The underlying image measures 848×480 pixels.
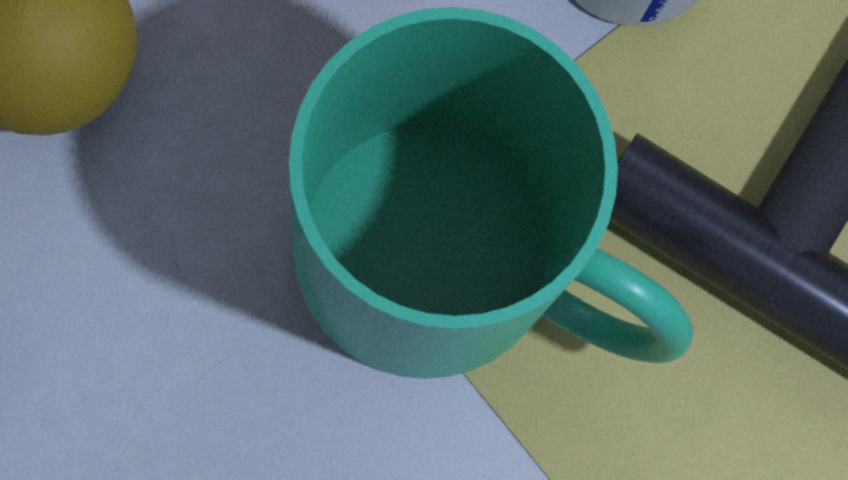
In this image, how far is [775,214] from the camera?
52.6 cm

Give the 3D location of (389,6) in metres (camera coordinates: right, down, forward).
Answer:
(-0.011, -0.072, 0.556)

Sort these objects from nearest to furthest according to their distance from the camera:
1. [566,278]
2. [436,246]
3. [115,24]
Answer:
1. [566,278]
2. [115,24]
3. [436,246]

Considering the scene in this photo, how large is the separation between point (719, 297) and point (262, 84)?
15.4 cm

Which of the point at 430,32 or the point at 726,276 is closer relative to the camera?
the point at 430,32

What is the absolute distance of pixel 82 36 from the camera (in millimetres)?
495

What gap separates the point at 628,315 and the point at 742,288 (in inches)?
1.44

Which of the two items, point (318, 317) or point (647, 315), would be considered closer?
point (647, 315)

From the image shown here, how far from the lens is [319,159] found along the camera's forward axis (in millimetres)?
503

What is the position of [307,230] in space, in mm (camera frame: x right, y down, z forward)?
(-28, -2, 427)

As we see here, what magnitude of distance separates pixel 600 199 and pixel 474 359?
0.084m

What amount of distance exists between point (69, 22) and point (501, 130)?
0.127 m

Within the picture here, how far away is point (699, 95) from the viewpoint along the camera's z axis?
55.5cm

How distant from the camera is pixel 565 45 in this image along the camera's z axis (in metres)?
0.557

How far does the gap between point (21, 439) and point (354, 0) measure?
0.547 feet

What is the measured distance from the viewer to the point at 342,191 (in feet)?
1.767

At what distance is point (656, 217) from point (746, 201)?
0.029 metres

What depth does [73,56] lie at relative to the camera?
0.495 meters

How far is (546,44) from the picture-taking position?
1.441ft

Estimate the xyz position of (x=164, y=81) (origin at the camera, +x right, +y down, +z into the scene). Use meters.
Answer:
(-0.079, -0.048, 0.547)

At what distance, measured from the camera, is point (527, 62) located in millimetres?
455

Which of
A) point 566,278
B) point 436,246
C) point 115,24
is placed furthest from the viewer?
point 436,246
